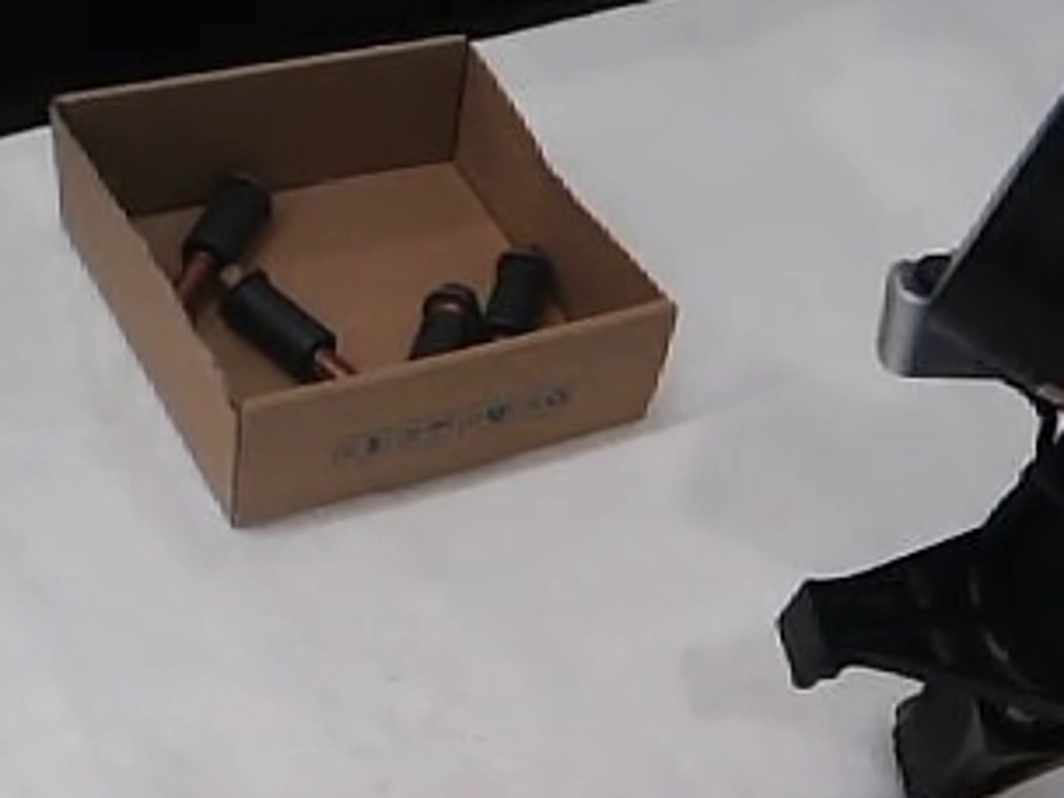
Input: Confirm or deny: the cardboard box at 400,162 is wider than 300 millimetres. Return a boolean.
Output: False
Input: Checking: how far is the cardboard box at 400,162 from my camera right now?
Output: The depth is 24.9 inches.
